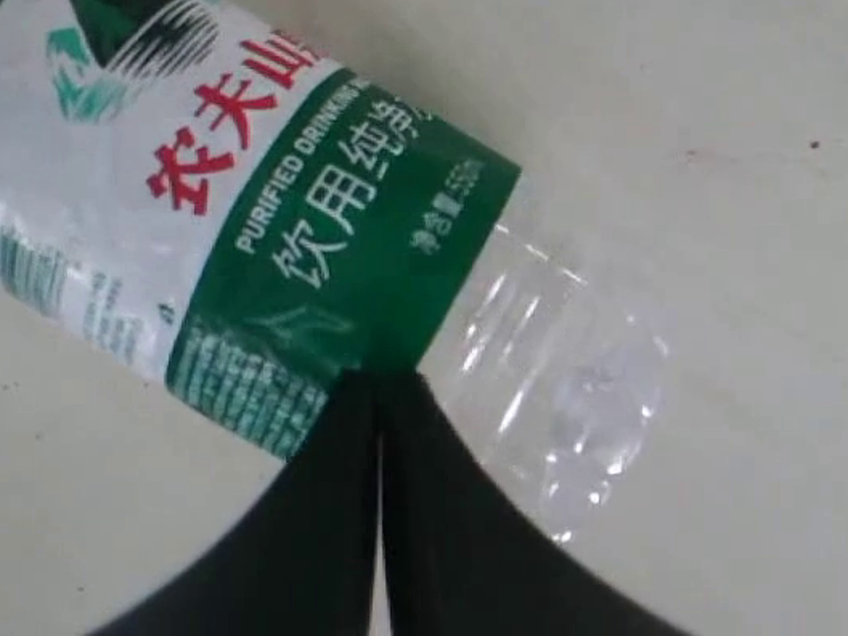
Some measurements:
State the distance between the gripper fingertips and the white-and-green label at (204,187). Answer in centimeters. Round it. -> 5 cm from the fingertips.
